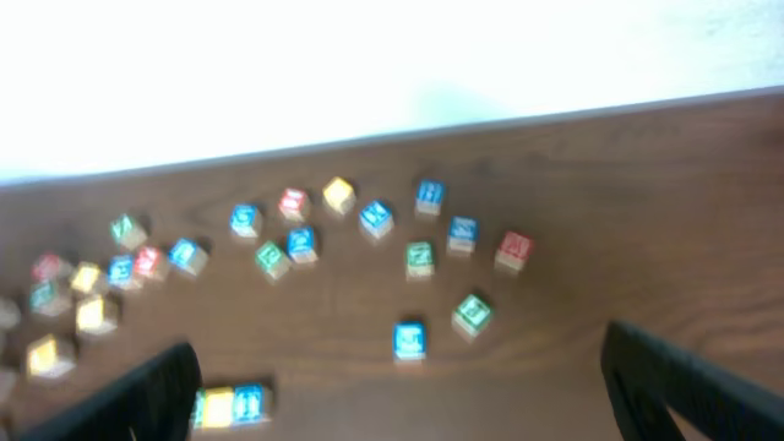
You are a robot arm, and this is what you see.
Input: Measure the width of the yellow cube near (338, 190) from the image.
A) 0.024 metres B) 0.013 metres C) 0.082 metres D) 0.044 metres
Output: D
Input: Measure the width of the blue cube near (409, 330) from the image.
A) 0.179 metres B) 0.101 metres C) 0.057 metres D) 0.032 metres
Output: D
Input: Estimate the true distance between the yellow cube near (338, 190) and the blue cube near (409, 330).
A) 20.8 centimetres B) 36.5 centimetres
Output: A
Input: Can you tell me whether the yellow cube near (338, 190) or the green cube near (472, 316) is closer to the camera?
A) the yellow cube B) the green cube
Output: B
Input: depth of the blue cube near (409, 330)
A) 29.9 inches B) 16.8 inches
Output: B
